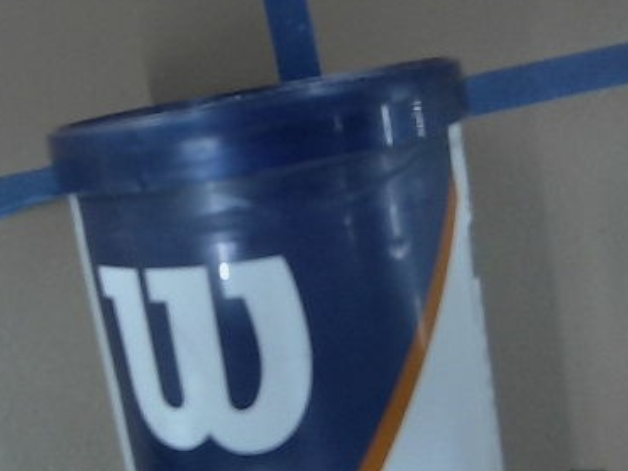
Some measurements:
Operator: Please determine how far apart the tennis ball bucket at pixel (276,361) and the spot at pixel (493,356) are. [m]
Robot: 0.089 metres
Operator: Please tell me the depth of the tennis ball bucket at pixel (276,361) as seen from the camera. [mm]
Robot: 135 millimetres
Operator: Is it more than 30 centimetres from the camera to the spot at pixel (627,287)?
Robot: No
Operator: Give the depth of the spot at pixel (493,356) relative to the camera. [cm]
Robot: 20.6 centimetres
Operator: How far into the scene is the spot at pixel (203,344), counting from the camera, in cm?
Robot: 13.5 centimetres
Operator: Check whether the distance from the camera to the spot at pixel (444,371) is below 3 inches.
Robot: No
